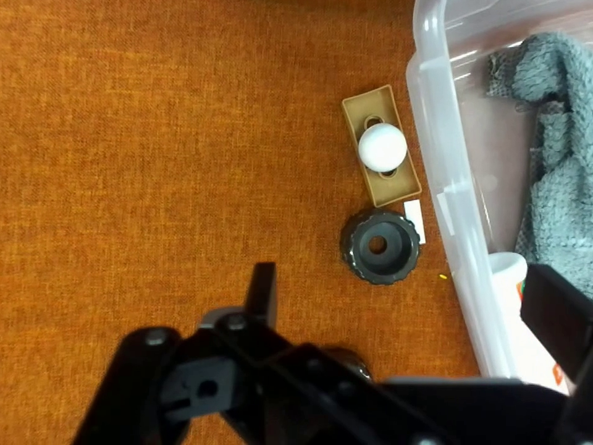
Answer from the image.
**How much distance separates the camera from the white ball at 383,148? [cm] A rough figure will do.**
34 centimetres.

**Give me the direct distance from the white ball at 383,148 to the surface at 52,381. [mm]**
324 millimetres.

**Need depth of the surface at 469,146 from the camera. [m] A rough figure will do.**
0.37 metres.

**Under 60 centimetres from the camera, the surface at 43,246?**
Yes.

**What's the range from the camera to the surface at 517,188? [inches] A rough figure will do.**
15 inches.

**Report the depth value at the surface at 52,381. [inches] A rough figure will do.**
15 inches.

